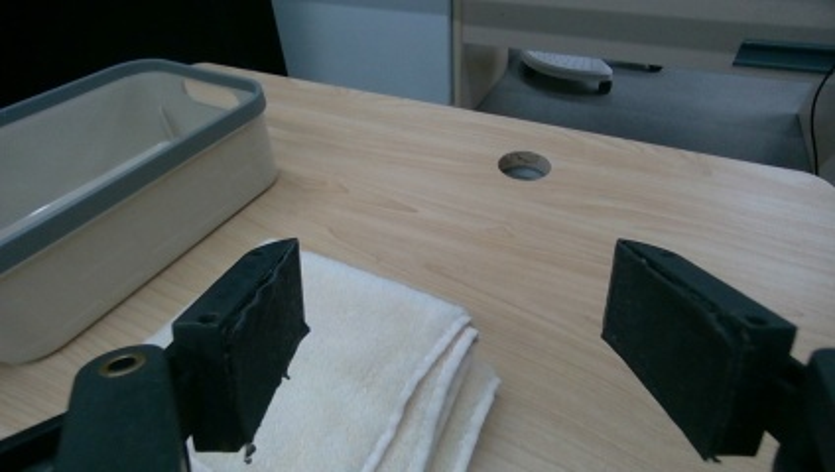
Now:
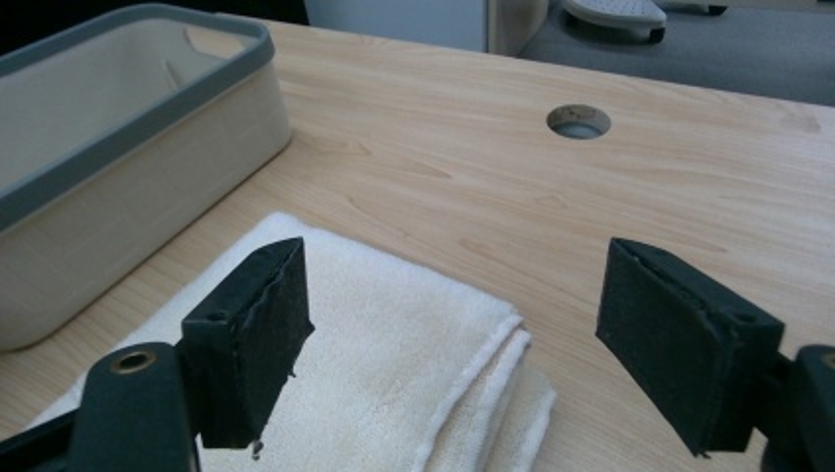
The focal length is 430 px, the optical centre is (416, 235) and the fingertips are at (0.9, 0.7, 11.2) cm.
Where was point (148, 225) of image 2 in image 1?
[151, 251]
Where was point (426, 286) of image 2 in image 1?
[396, 295]
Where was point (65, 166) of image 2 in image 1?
[89, 200]
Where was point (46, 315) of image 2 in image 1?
[55, 332]
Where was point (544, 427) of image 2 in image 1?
[489, 404]
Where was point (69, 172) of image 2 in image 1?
[92, 205]
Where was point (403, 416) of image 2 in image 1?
[378, 395]
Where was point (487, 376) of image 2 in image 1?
[443, 361]
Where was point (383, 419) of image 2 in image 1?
[362, 398]
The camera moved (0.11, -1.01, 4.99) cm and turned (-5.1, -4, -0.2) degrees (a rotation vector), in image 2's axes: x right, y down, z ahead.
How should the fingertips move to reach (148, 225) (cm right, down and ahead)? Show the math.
In image 1: (151, 251)
Lens distortion: small
With the camera's turn undone = (151, 251) rotated by (5.1, 4, 0.2) degrees = (191, 212)
Parallax in x = 191 − 148 = 43 px
Pixels from centre = 191 − 416 = -225 px
Depth = (focal length × move right − pixels from centre × move ahead) ÷ parallax = (430 × 0.11 − (-225) × 4.99) ÷ 43 = (47.3 − (-1122.75)) ÷ 43 = 1170.05 ÷ 43 = 27.2 cm
Right of the camera ≈ -17.1 cm
Down from the camera ≈ -0.7 cm
From the fingertips = (right, down, depth) − fingertips = (-17.1, -0.7, 27.2) − (0.9, 0.7, 11.2) = (-18.0, -1.4, 16.0) cm
Between the fingers? no
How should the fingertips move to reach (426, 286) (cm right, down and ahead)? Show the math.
In image 1: (396, 295)
Lens distortion: small
With the camera's turn undone = (396, 295) rotated by (5.1, 4, 0.2) degrees = (426, 256)
Parallax in y = 256 − 286 = -30 px
Pixels from centre = 256 − 235 = 21 px
Depth = (focal length × move down − pixels from centre × move ahead) ÷ parallax = (430 × (-1.01) − 21 × 4.99) ÷ (-30) = (-434.3 − 104.79) ÷ (-30) = -539.09 ÷ (-30) = 18.0 cm
Right of the camera = (x − centre x) × depth ÷ focal length = (426 − 416) × 18.0 ÷ 430 = 0.4 cm
Down from the camera = (y − centre y) × depth ÷ focal length = (286 − 235) × 18.0 ÷ 430 = 2.1 cm
From the fingertips = (right, down, depth) − fingertips = (0.4, 2.1, 18.0) − (0.9, 0.7, 11.2) = (-0.5, 1.4, 6.8) cm
Between the fingers? no
